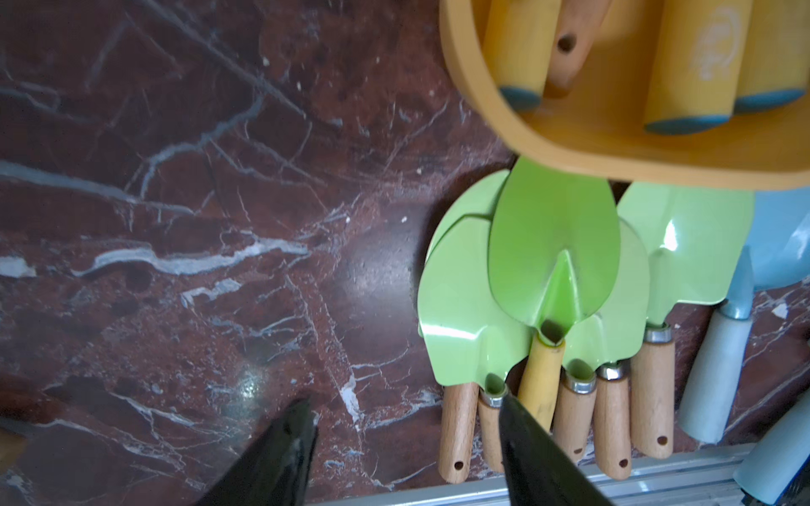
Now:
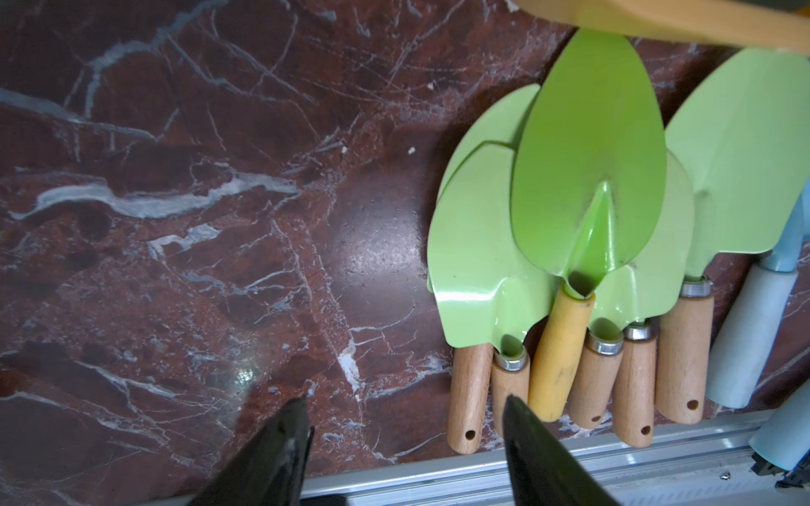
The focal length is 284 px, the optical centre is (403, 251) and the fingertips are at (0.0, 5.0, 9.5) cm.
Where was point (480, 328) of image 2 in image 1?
[466, 367]
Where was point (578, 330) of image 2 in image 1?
[552, 372]
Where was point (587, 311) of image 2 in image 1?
[559, 356]
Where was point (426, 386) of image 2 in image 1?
[420, 418]
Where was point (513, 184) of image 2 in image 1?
[490, 249]
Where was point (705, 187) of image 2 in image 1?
[659, 248]
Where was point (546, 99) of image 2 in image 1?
[514, 184]
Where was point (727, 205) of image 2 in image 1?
[680, 263]
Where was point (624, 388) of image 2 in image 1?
[601, 423]
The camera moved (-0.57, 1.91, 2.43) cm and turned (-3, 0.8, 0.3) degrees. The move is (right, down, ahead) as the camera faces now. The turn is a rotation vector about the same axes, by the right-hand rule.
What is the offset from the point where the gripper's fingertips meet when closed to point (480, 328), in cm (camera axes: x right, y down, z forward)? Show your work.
Same point in image 1: (466, 367)
Lens distortion: small, but non-square pixels can throw off triangulation
Estimated depth ≈ 15.4 cm
Right of the camera ≈ 4.2 cm
Down from the camera ≈ 3.9 cm
From the fingertips = (right, down, depth) − fingertips = (4.2, 3.9, 15.4) − (0.0, 5.0, 9.5) = (4.2, -1.1, 5.9) cm
If I closed now, would that point be between the fingertips? no
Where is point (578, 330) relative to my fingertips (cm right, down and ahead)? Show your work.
Same point in image 1: (552, 372)
Lens distortion: small
Without the rotation = (552, 372) rotated by (3, -0.8, -0.3) degrees = (545, 353)
Parallax in x = 545 − 578 = -33 px
Pixels from centre = 545 − 403 = 142 px
Depth = (focal length × move right − pixels from centre × move ahead) / parallax = (284 × (-0.57) − 142 × 2.43) / (-33) = (-161.88 − 345.06) / (-33) = -506.94 / (-33) = 15.4 cm
Right of the camera ≈ 9.5 cm
Down from the camera ≈ 4.0 cm
From the fingertips = (right, down, depth) − fingertips = (9.5, 4.0, 15.4) − (0.0, 5.0, 9.5) = (9.5, -1.0, 5.9) cm
If I closed now, would that point be between the fingertips? no
